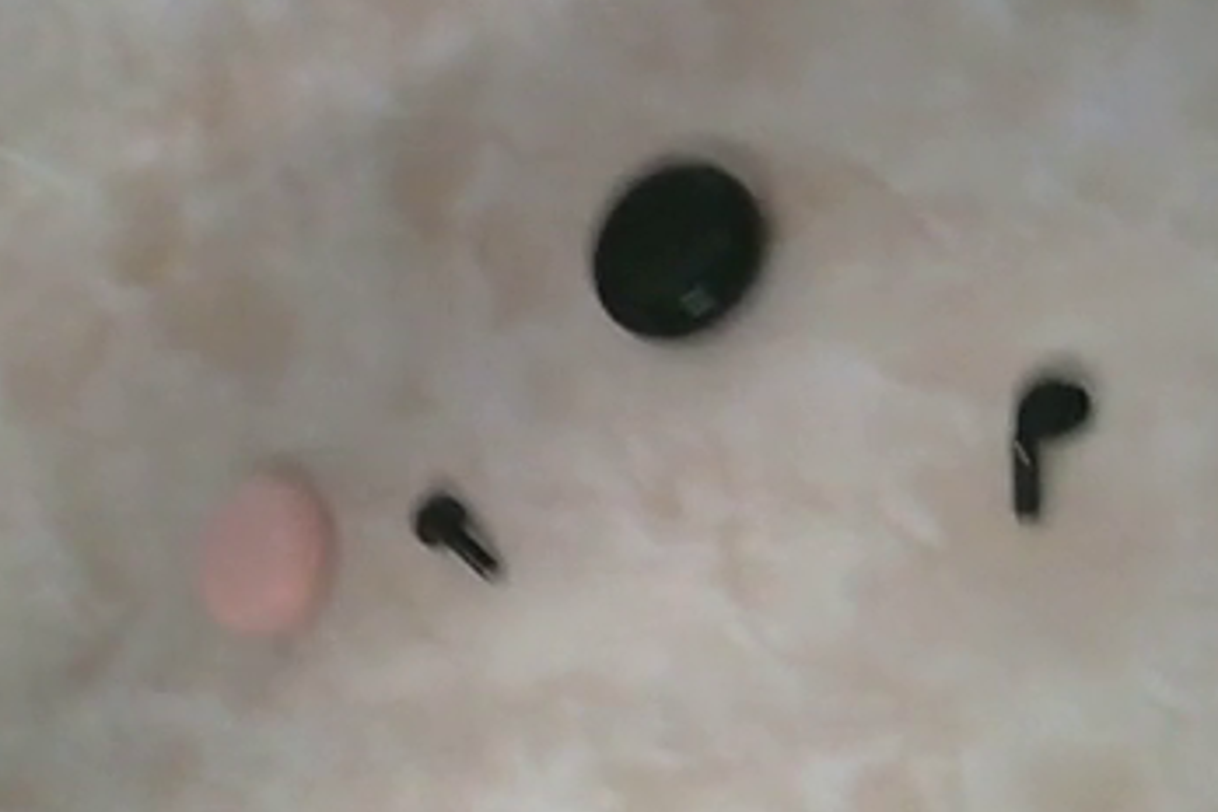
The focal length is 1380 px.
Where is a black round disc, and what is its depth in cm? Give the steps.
Pixel: (684, 239)
Opposite edges: (610, 316), (741, 185)
Apparent span = √((741 - 610)² + (316 - 185)²) = 185 px
Real span ≈ 4.8 cm
Depth = focal length · real span / apparent span = 1380 · 4.8 / 185 = 35.8 cm
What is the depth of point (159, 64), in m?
0.53
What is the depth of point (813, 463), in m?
0.34
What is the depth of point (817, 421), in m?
0.34
